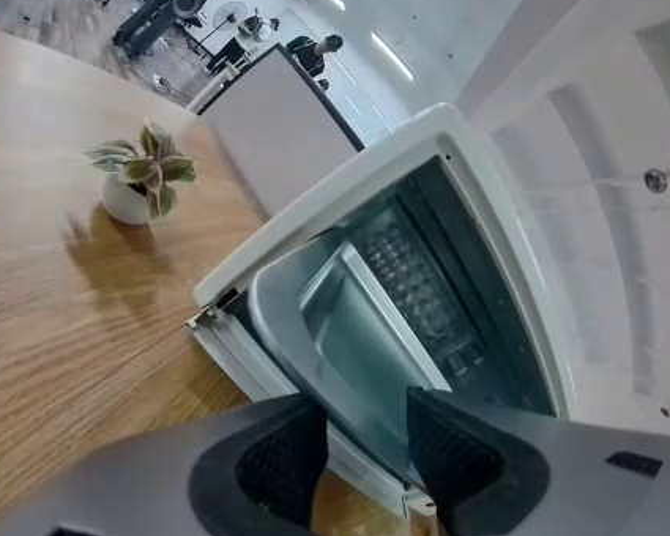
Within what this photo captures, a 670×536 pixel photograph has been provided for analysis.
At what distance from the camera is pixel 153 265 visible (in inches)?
7.62

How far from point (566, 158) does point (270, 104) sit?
364.4 cm

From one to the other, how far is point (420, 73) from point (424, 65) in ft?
0.528

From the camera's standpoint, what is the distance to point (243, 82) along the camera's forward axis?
0.470 m

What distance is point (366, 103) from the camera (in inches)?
160.13

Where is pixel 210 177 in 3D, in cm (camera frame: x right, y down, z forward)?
(-21.2, -15.3, 37.3)

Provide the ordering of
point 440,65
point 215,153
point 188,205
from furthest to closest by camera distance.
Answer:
point 440,65
point 215,153
point 188,205

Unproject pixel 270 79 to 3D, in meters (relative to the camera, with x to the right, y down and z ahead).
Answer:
(-0.156, -0.427, 0.458)

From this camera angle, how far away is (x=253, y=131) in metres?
0.482

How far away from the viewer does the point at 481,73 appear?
3.858 ft

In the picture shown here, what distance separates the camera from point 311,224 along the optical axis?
163mm

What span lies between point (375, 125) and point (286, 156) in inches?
178.25

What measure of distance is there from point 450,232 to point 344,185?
0.114 meters

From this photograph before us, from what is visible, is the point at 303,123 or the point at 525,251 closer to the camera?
the point at 525,251

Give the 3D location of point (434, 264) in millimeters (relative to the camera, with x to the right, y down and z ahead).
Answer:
(172, -7, 389)

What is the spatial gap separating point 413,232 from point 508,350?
0.235m

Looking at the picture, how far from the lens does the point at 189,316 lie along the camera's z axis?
0.199 metres

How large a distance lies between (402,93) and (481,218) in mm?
4991

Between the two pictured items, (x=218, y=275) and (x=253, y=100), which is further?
(x=253, y=100)

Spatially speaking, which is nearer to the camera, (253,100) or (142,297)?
(142,297)

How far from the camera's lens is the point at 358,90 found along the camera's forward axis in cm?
402.8

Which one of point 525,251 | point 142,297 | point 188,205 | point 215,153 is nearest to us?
point 525,251

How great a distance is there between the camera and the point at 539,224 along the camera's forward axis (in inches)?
129.49
